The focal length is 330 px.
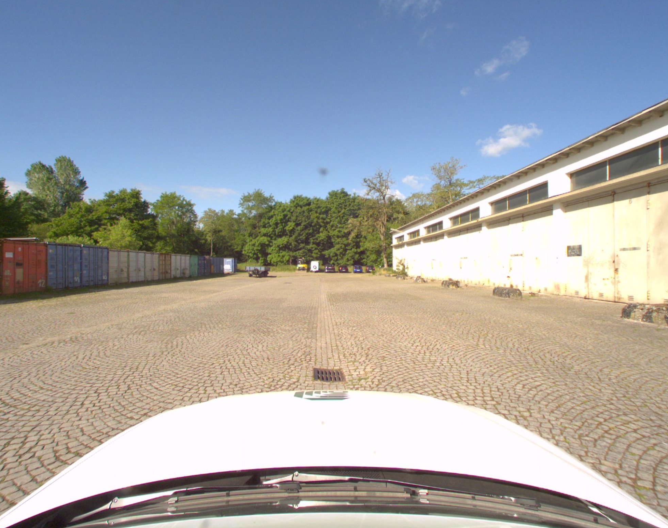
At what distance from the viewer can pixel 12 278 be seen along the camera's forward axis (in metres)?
14.5

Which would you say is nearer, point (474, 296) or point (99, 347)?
point (99, 347)

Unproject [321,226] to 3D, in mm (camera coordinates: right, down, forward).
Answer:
(-3041, -8221, 74813)

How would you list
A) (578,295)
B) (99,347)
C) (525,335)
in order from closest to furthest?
1. (99,347)
2. (525,335)
3. (578,295)

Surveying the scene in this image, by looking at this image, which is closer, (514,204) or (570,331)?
(570,331)

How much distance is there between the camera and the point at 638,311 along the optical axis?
315 inches

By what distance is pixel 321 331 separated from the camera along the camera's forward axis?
7.74 metres

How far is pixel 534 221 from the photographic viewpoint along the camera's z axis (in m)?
15.6

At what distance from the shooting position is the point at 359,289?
780 inches

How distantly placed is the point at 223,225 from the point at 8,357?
75835 mm

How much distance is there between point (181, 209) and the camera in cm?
6821

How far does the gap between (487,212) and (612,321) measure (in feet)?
40.8

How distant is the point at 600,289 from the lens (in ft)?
39.5

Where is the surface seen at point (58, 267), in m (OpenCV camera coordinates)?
(-15.14, 0.21, 17.32)

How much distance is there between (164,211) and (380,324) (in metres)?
64.7

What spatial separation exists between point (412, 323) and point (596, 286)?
27.2ft

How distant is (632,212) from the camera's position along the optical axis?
10870mm

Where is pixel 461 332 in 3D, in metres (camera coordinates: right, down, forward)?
(2.62, 1.42, 7.07)

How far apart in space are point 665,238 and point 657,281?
1.24 meters

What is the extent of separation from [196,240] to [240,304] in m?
63.9

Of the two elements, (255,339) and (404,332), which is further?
(404,332)

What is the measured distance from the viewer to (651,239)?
10.3 m

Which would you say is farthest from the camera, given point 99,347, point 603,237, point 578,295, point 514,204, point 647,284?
point 514,204
